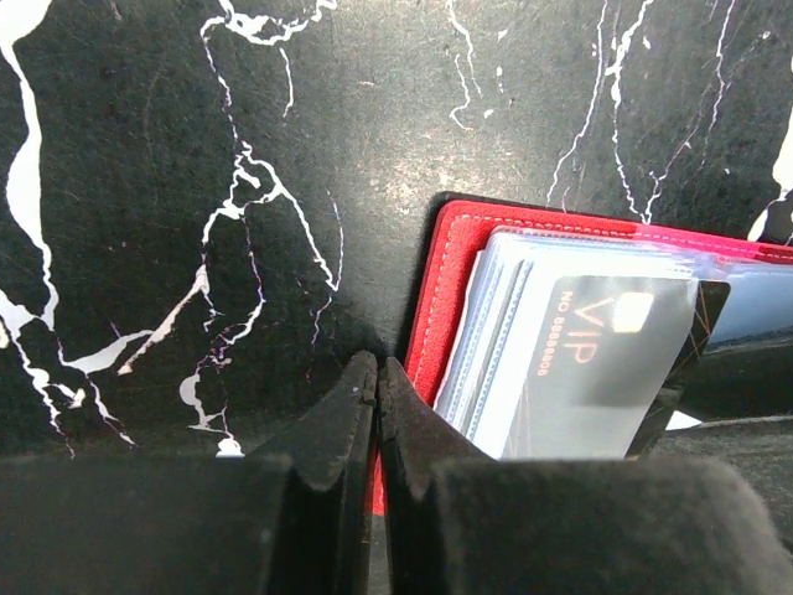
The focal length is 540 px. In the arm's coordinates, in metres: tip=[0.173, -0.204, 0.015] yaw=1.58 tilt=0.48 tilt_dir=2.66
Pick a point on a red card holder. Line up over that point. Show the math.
Red card holder: at (468, 217)
Going straight down, the gripper lands at: (374, 363)
Error right in the picture ≈ 0.023 m
Error up in the picture ≈ 0.042 m
Picture right, in the arm's axes = (cos(yaw), sin(yaw)) = (cos(1.58), sin(1.58)) = (-0.009, 1.000)
Picture up, in the arm's axes = (-sin(yaw), cos(yaw)) = (-1.000, -0.009)
Move = error right · picture right + error up · picture up = 0.023 · (-0.009, 1.000) + 0.042 · (-1.000, -0.009) = (-0.042, 0.023) m
Target = tip + move = (0.173, -0.204) + (-0.042, 0.023) = (0.131, -0.181) m
Length of the move = √((-0.042)² + 0.023²) = 0.048 m
Lined up before moving (within 0.02 m)? 0.048 ≥ 0.02, so no
